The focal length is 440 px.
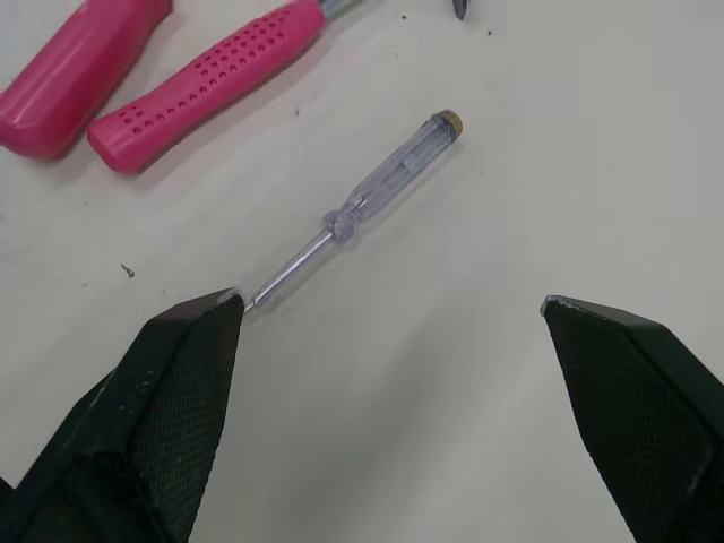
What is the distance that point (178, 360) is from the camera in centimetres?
6.5

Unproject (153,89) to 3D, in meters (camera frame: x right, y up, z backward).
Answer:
(-0.075, 0.067, -0.158)

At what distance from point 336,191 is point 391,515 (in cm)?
11.4

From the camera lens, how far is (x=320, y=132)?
17.5cm

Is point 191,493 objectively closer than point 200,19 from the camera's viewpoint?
Yes

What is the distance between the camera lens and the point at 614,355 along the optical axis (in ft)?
0.242

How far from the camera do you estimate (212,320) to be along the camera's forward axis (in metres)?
0.080

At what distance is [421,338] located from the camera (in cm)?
16.0

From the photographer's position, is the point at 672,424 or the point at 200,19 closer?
the point at 672,424

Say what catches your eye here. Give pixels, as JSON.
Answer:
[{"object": "clear tester screwdriver", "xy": [373, 203]}]

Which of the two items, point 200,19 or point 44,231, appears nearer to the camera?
point 44,231

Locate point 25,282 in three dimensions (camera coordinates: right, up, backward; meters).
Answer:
(-0.115, -0.002, -0.150)

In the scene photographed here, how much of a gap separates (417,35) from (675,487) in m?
0.186

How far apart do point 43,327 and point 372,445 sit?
117mm

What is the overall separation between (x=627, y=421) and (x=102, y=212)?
0.554 ft

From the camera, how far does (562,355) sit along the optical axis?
0.094m

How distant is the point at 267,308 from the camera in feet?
0.515

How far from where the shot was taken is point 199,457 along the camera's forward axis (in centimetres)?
7.3
